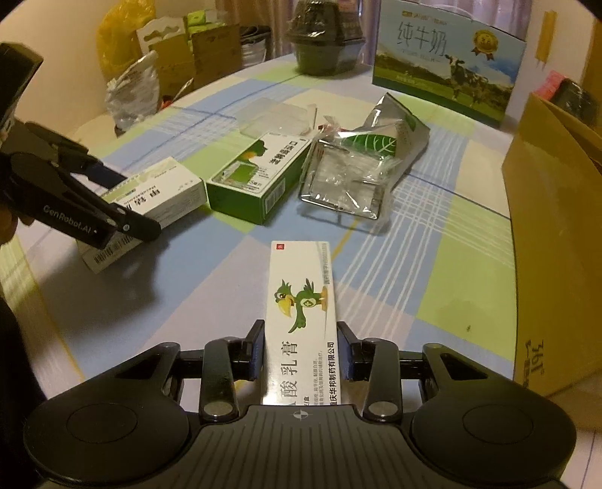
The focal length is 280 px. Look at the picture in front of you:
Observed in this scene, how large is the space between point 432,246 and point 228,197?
178 millimetres

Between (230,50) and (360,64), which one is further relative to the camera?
(230,50)

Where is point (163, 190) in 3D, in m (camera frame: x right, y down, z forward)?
(-0.114, -0.058, 0.210)

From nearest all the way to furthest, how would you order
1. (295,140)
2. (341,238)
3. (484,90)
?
1. (341,238)
2. (295,140)
3. (484,90)

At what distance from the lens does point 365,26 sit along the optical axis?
3.348 feet

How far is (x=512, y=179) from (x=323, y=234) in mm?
255

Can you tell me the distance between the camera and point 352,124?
0.358 meters

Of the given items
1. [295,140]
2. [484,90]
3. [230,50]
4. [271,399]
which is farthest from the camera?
[230,50]

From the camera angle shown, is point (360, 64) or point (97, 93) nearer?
point (360, 64)

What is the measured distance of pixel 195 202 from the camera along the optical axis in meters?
0.228

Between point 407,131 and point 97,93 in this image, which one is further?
point 97,93

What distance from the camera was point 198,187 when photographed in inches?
8.65

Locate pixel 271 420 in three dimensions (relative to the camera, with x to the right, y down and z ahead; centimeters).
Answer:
(-0.6, 3.5, 5.4)

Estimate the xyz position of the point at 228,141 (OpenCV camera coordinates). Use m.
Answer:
(-0.090, -0.150, 0.327)

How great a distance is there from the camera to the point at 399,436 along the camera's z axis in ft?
0.156

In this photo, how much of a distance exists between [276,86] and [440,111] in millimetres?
310

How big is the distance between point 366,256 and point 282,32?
5.382ft

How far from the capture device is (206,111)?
1.294ft

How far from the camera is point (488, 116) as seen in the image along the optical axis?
39.1 centimetres

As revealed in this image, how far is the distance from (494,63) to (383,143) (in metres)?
0.344

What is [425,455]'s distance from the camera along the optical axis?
0.040 m

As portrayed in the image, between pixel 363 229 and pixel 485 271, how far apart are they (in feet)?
0.381

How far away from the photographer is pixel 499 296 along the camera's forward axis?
0.622ft
